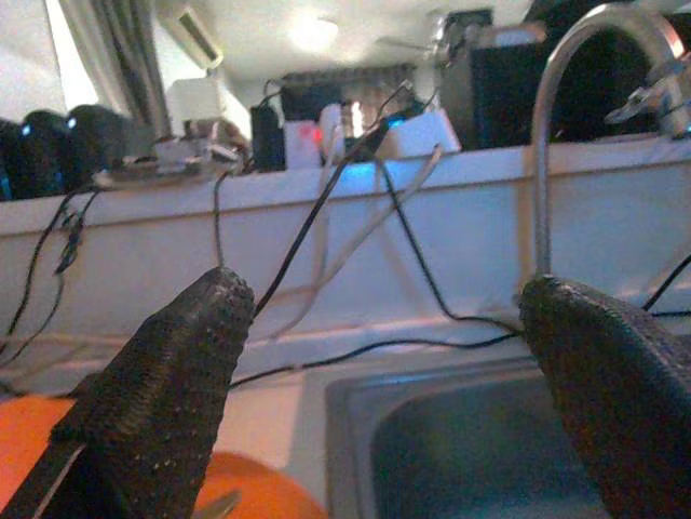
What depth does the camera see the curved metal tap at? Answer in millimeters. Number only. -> 457
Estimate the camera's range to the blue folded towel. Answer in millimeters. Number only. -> Not in view.
